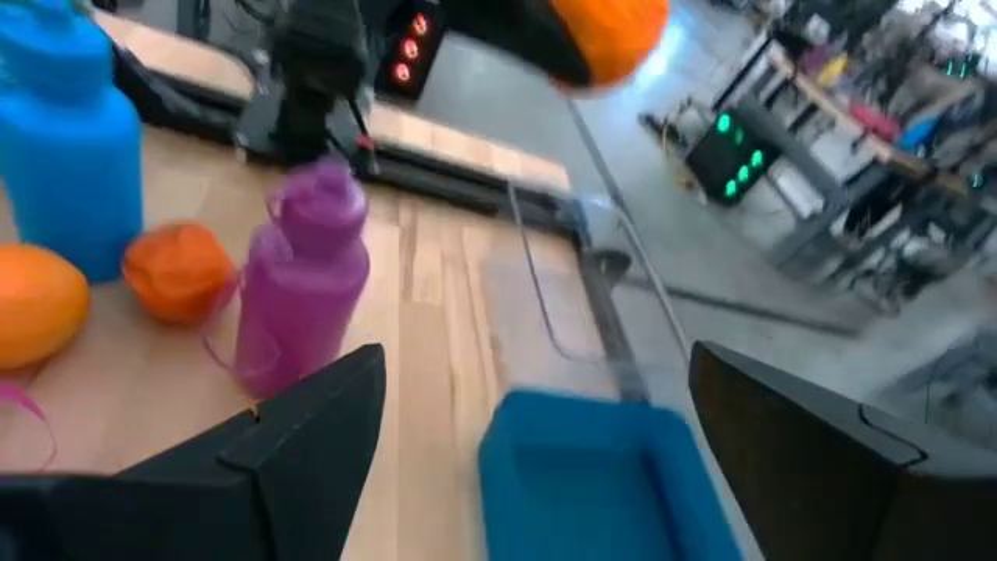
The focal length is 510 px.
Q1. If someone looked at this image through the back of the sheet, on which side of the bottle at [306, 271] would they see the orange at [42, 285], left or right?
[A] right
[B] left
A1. A

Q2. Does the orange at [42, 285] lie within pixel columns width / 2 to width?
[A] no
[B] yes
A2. A

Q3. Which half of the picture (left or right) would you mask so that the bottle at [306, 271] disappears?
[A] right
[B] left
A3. B

